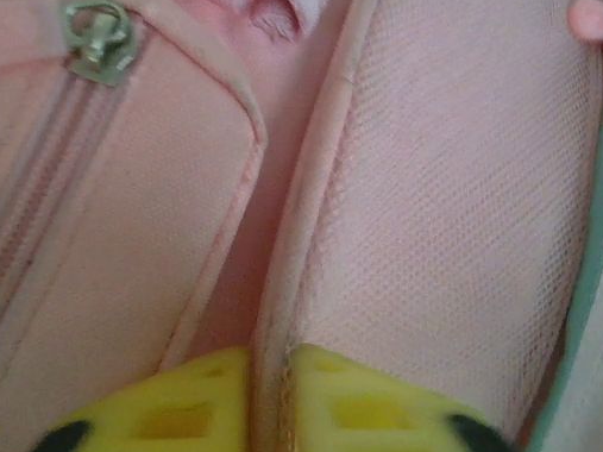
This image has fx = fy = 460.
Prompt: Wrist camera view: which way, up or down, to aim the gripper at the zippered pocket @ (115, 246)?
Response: Up

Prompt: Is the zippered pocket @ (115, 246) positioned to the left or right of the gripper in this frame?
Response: Left

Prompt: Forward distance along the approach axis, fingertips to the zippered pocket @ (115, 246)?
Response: 0.008 m

